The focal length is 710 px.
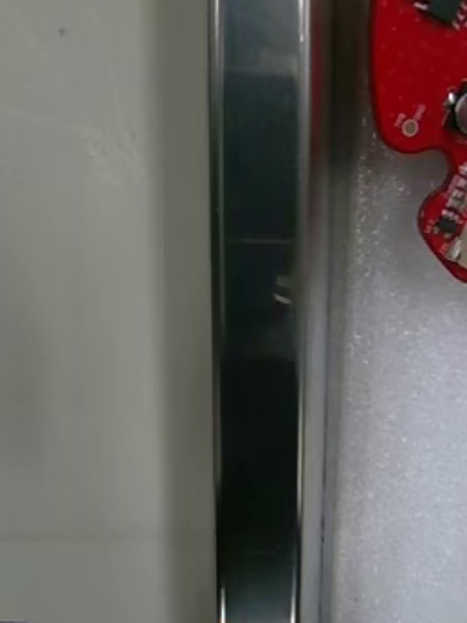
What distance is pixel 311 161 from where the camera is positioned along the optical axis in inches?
3.50

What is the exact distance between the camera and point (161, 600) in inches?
5.34

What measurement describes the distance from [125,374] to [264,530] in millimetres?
39

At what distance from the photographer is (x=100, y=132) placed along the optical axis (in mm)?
113

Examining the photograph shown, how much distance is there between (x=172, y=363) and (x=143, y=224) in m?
0.024

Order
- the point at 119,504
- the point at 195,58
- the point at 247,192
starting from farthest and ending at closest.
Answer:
the point at 119,504, the point at 195,58, the point at 247,192

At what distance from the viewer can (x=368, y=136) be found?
4.26 inches

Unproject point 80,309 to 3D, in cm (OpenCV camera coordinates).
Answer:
(-2.6, 0.0, 12.0)

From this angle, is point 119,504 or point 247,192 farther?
point 119,504

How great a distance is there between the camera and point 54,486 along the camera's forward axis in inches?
5.08

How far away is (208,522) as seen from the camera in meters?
0.131

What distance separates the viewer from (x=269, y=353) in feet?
0.302

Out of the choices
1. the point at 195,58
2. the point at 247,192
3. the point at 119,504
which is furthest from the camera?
the point at 119,504

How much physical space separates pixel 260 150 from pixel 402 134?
22 millimetres

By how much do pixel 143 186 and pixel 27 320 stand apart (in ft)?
0.099

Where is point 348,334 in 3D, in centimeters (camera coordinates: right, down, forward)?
(1.9, 0.4, 11.6)

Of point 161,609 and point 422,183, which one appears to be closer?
point 422,183

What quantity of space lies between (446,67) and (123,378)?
2.80 inches

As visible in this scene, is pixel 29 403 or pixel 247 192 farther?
pixel 29 403

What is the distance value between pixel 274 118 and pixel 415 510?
7.4 cm

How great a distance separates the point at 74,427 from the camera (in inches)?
4.96

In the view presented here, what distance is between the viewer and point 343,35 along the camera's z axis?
10.5 cm

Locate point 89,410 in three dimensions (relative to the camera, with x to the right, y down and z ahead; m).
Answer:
(-0.025, 0.017, 0.125)
